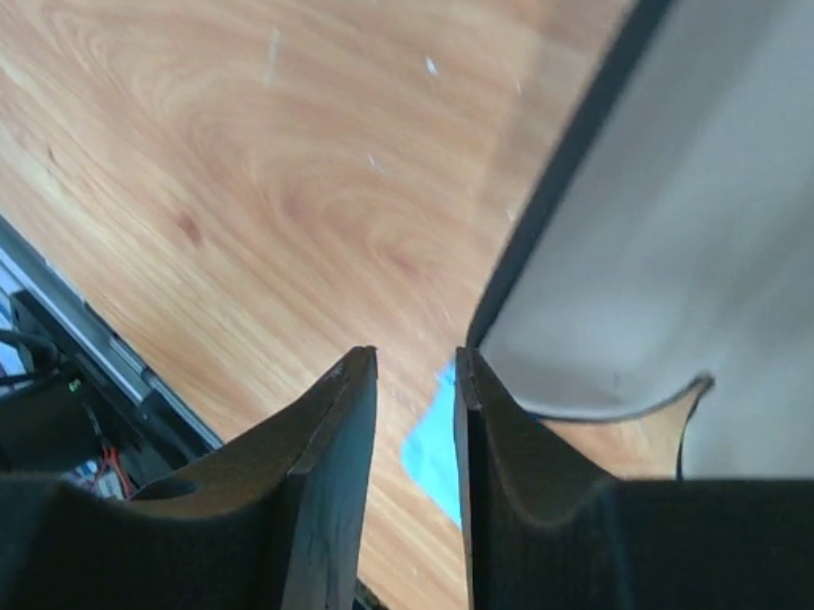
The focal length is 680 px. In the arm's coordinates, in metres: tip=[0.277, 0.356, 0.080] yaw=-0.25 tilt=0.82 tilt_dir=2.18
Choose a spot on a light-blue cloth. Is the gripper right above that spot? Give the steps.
Light-blue cloth: pixel (430, 443)
Going straight down, the gripper lands at: (551, 284)
Error right in the picture ≈ -0.046 m
Error up in the picture ≈ -0.075 m
Picture right, in the arm's axes = (cos(yaw), sin(yaw)) = (cos(-0.25), sin(-0.25)) = (0.969, -0.247)
Picture up, in the arm's axes = (-sin(yaw), cos(yaw)) = (0.247, 0.969)
Move = error right · picture right + error up · picture up = -0.046 · (0.969, -0.247) + (-0.075) · (0.247, 0.969) = (-0.063, -0.061) m
Target = tip + move = (0.277, 0.356) + (-0.063, -0.061) = (0.214, 0.295) m
Length of the move = √((-0.063)² + (-0.061)²) = 0.088 m
Lined up (within 0.02 m)? 0.088 ≥ 0.02, so no
